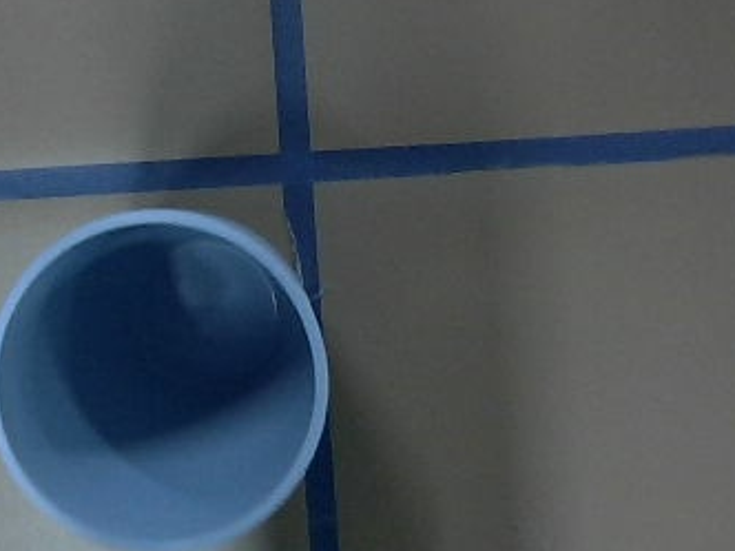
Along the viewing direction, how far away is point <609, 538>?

Point <609, 538> sits about 35.2 centimeters away.

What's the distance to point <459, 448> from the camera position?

I'd say 34.5 centimeters.

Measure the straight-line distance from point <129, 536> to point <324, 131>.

They're about 14.9 centimeters apart.

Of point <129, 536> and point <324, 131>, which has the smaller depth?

Looks like point <129, 536>.

